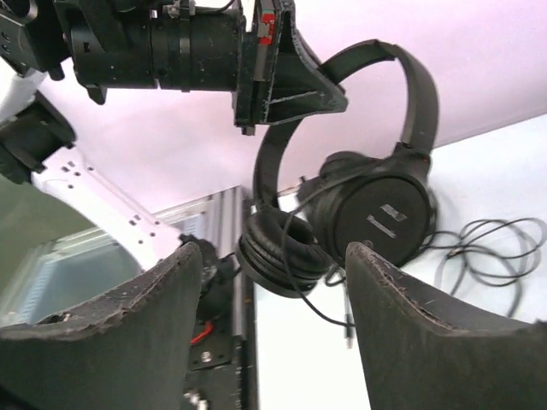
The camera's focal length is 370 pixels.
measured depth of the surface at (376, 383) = 10.2 centimetres
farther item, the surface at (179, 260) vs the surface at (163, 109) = the surface at (163, 109)
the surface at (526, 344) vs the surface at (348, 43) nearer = the surface at (526, 344)
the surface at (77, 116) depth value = 69.8 centimetres
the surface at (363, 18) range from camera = 61.4 centimetres
